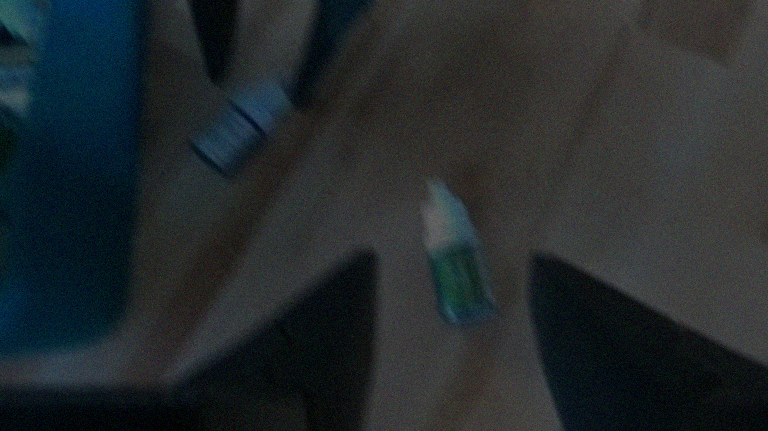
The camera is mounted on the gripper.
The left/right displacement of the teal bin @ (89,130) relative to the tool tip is 11.9 cm left.
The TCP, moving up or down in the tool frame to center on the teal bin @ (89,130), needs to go 1.0 cm up.
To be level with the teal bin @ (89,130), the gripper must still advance 8.1 cm.
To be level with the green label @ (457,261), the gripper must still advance 6.8 cm.
